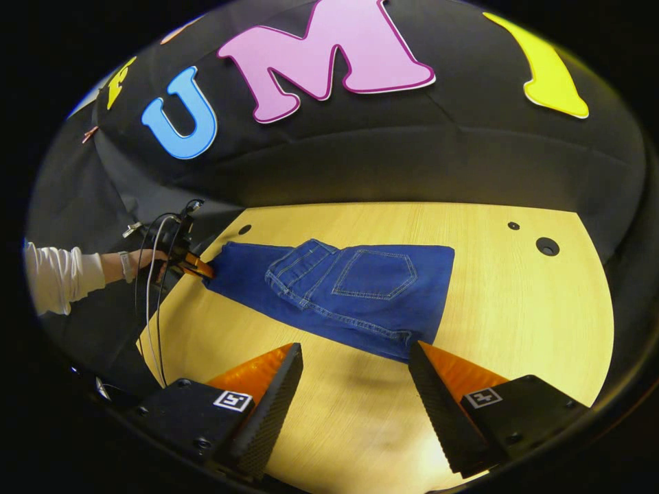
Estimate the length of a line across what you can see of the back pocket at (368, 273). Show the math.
Physical size: about 13.1 cm
Endpoints: (342, 271), (416, 279)
Apparent size = sqrt((416 - 342)^2 + (279 - 271)^2) = 74 px
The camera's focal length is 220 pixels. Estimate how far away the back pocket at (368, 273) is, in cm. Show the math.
Depth = focal length * physical size / apparent size = 220 * 13.1 / 74 = 38.9 cm
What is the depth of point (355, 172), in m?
0.500
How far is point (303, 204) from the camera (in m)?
0.738
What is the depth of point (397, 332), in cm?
27.6
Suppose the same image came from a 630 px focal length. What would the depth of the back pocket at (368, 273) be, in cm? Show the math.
Depth = focal length * physical size / apparent size = 630 * 13.1 / 74 = 111.5 cm
